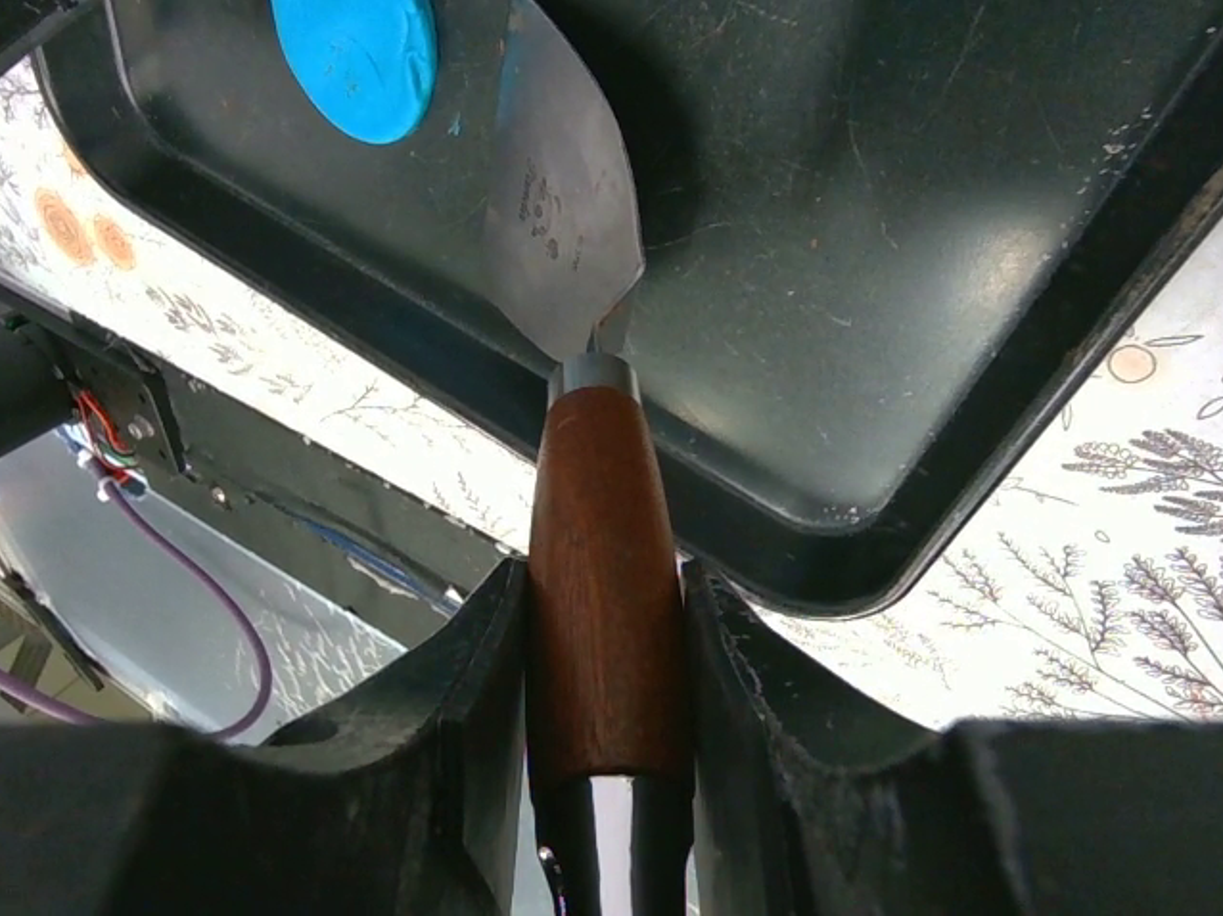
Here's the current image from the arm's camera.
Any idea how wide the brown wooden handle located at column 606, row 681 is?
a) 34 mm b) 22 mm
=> b)
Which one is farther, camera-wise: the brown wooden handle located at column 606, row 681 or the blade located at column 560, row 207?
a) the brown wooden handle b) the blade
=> b)
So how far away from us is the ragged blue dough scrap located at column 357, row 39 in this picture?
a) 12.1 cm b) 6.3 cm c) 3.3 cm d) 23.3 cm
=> d)
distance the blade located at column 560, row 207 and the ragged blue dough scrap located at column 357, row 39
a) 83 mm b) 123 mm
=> a)
